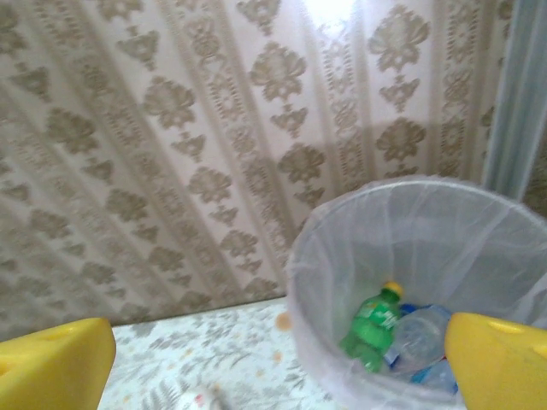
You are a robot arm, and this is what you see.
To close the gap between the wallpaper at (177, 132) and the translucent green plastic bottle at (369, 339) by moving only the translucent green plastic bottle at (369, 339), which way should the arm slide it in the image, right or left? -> Left.
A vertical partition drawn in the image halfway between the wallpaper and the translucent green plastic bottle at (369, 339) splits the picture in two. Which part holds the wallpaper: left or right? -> Left.
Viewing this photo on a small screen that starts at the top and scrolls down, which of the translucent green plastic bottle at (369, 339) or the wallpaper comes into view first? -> The wallpaper.
